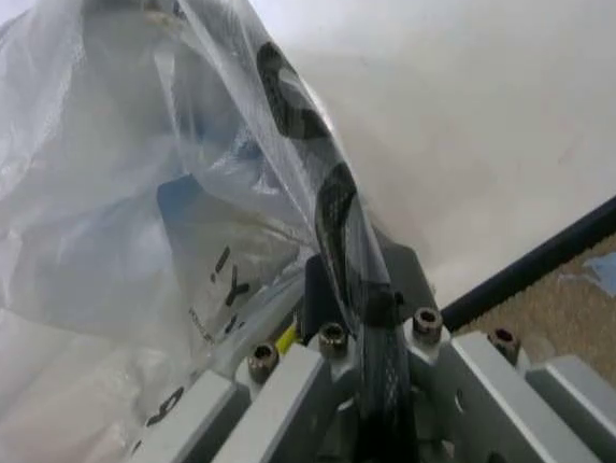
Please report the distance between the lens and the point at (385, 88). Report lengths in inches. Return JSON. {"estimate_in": 14.5}
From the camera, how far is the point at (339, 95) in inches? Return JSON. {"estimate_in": 14.6}
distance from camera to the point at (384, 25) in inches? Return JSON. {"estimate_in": 13.4}
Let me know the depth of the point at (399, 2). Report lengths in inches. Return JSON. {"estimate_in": 13.0}
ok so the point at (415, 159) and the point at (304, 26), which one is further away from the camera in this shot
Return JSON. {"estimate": "point at (415, 159)"}
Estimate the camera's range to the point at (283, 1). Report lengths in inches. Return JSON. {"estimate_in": 12.8}
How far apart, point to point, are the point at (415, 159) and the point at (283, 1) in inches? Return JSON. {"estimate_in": 7.7}
